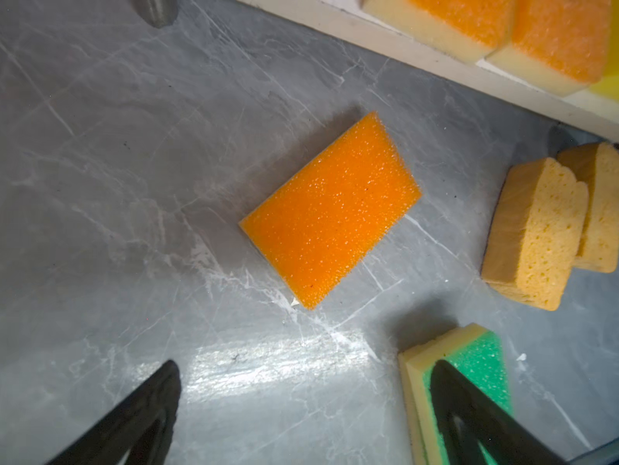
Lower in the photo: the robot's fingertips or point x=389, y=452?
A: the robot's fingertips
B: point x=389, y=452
B
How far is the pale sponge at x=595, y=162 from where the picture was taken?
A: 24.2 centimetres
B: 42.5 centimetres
A
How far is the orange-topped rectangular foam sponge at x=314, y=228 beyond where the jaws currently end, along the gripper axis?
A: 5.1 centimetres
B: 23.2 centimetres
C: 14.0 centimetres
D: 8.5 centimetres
D
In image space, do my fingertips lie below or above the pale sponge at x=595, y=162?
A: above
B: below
B
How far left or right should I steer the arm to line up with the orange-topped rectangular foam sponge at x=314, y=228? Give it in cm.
0.7 centimetres right
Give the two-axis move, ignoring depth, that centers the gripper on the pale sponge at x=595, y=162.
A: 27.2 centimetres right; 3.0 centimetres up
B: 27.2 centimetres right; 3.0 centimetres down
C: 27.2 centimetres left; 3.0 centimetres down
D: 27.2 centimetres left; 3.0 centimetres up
A
